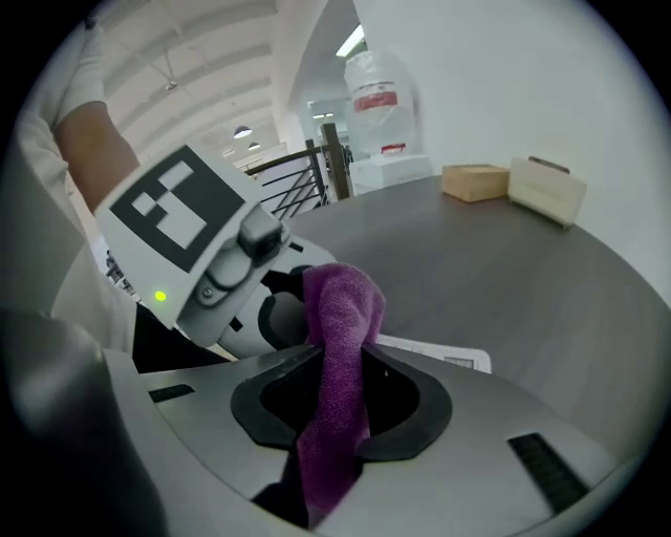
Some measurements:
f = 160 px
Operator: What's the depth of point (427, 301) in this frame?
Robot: 16.7 cm.
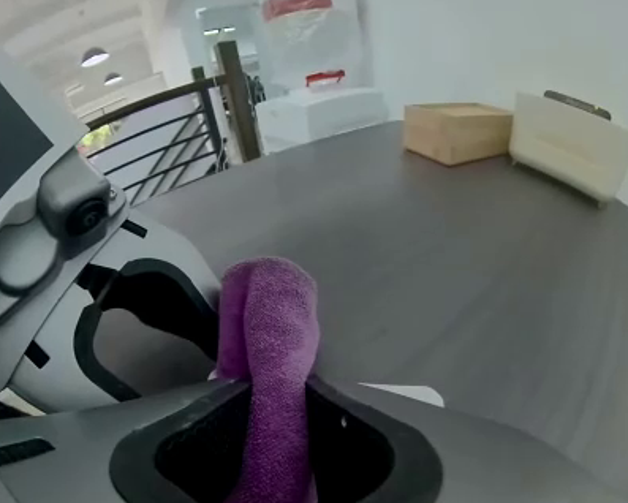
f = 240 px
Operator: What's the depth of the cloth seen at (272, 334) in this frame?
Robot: 10.5 cm.
